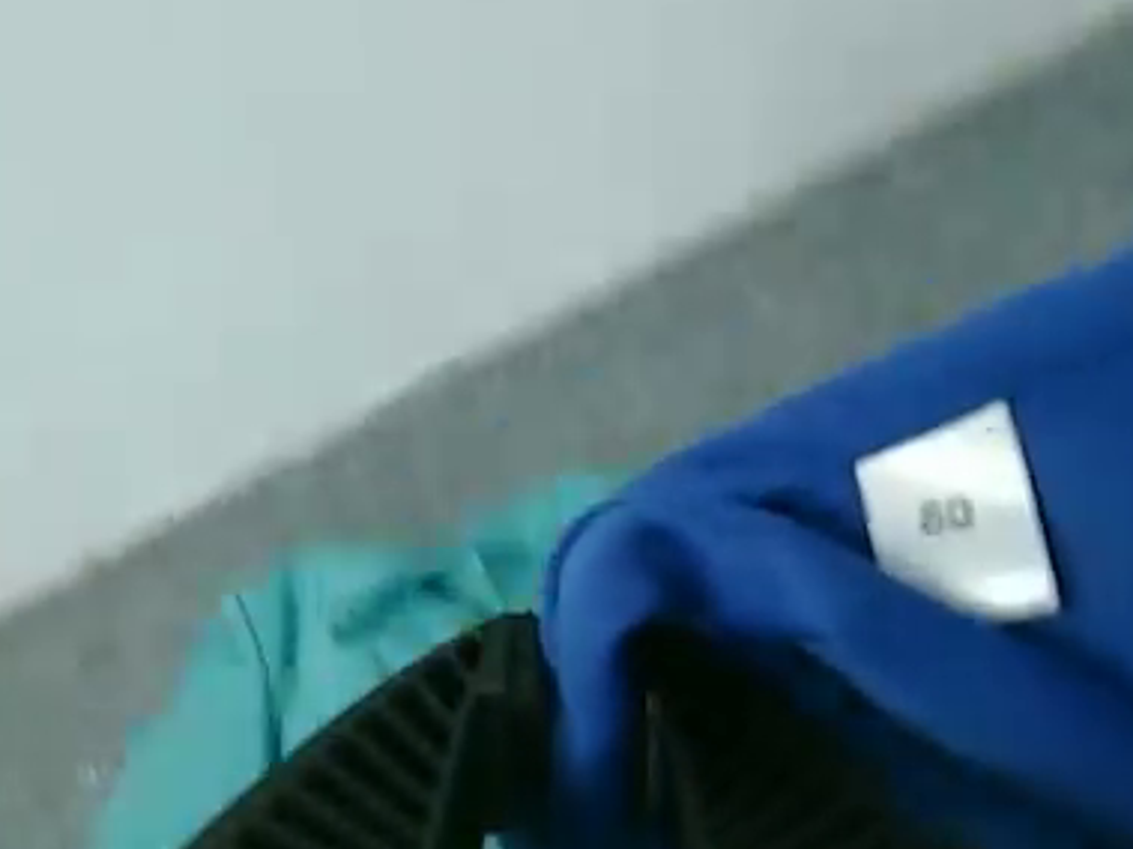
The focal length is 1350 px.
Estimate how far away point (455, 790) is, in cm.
10.8
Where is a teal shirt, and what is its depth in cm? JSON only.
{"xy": [339, 641], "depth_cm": 43.9}
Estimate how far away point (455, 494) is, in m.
0.547
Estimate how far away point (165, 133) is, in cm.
49.2
